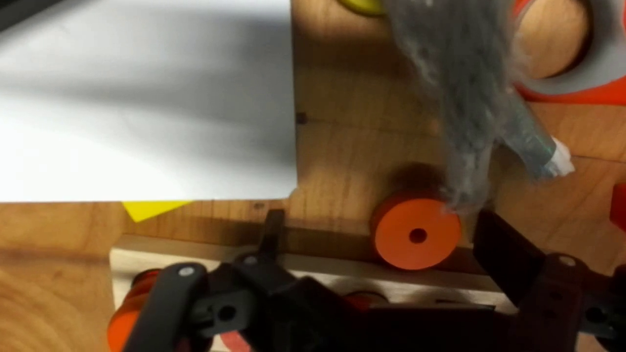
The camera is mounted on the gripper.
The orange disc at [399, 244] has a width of 3.6 centimetres.
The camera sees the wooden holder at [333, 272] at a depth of 15.4 centimetres.
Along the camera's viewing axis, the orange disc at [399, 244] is 14.7 centimetres out.
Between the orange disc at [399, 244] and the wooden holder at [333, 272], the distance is 3.1 centimetres.
